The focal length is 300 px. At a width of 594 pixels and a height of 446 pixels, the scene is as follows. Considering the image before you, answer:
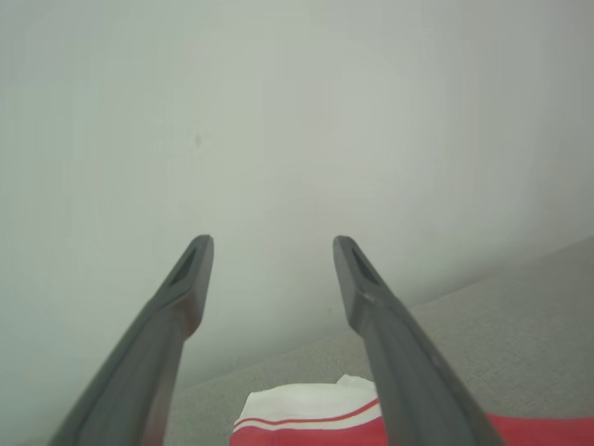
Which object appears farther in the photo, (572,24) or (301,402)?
(572,24)

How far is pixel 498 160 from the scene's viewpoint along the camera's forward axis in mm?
534

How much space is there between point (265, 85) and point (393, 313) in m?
0.357

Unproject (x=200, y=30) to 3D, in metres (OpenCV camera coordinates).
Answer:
(-0.110, -0.221, 0.329)

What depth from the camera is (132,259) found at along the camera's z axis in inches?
14.84

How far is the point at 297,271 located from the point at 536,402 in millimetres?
292

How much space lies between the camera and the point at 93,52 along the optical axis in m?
0.299

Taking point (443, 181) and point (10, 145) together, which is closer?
point (10, 145)

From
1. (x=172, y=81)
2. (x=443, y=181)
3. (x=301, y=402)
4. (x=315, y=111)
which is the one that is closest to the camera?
(x=301, y=402)

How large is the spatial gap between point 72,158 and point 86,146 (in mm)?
22

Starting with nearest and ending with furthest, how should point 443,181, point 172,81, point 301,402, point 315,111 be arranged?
point 301,402, point 172,81, point 315,111, point 443,181

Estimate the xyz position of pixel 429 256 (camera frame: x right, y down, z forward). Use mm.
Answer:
(223, 56, 547)

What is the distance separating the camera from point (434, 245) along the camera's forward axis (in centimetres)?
54.2

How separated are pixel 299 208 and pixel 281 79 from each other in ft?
0.563

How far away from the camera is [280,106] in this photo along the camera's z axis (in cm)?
38.6

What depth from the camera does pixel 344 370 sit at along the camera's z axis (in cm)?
34.9

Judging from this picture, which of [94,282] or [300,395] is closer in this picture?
[300,395]

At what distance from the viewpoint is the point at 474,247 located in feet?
1.890

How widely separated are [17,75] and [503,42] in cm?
64.8

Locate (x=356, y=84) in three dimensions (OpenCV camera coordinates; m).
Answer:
(0.078, -0.185, 0.412)

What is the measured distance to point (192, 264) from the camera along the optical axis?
3.51 inches

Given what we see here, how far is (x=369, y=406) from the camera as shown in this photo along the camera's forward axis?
0.277 meters

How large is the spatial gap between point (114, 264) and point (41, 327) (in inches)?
5.14
